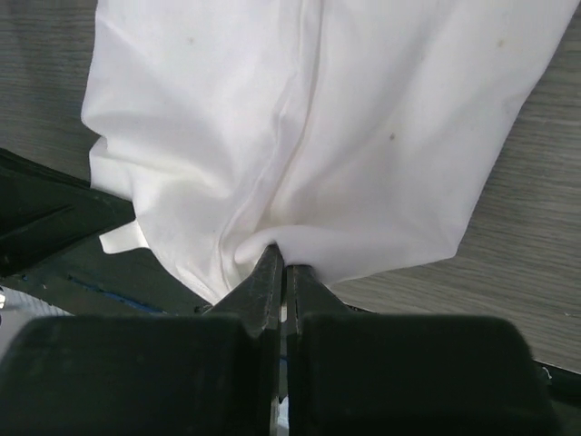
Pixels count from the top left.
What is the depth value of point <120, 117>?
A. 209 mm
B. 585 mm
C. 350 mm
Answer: A. 209 mm
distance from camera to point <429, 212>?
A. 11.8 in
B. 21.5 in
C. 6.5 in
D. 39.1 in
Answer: C. 6.5 in
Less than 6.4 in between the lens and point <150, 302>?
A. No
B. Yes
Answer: A. No
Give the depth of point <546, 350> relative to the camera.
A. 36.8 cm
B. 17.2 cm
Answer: B. 17.2 cm
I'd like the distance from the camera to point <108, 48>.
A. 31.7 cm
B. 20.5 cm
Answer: B. 20.5 cm
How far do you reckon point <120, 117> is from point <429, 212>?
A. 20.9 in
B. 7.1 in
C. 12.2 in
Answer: B. 7.1 in
